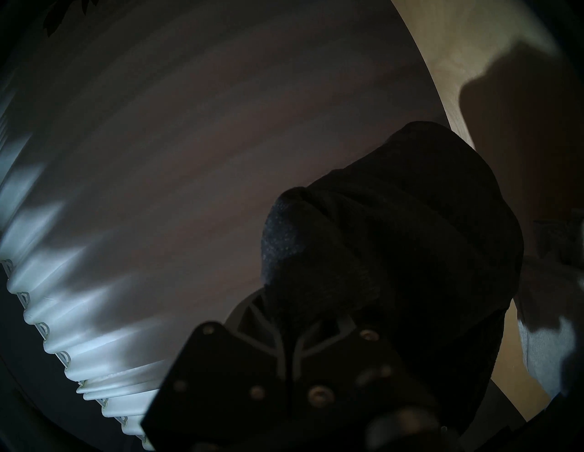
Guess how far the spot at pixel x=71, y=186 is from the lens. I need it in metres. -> Around 0.77 m.
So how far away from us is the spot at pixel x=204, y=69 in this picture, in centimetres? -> Around 68 cm.
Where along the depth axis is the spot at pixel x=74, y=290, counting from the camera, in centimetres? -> Around 90 cm.
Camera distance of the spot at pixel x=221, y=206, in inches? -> Around 32 in.
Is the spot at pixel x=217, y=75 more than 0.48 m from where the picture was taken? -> Yes.
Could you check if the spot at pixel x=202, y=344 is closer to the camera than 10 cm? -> Yes.
